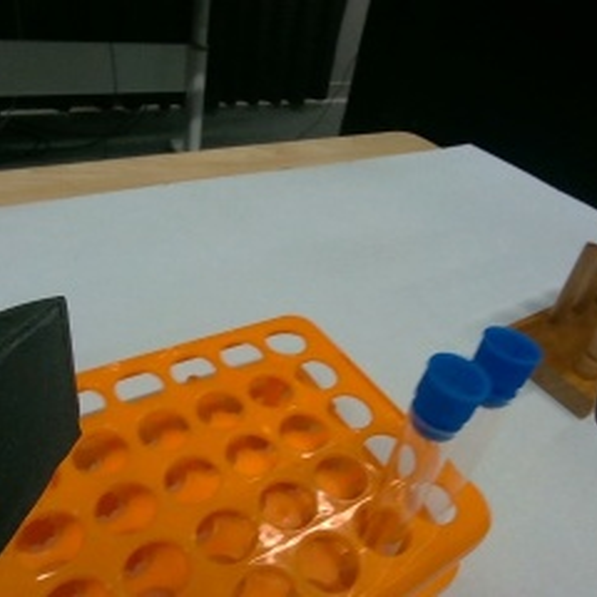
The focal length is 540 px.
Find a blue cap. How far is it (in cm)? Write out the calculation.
Position in the image: (451, 391)
Opposite edges: (428, 438), (467, 360)
Apparent size = √((467 − 428)² + (438 − 360)²) = 87 px
Physical size ≈ 2.3 cm
Distance from the camera = focal length × physical size / apparent size = 540 × 2.3 / 87 = 14.3 cm
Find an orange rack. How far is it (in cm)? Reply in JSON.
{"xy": [210, 491], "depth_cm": 17.9}
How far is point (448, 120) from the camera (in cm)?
130.1
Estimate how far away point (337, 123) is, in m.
2.540
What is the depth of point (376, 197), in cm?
49.1
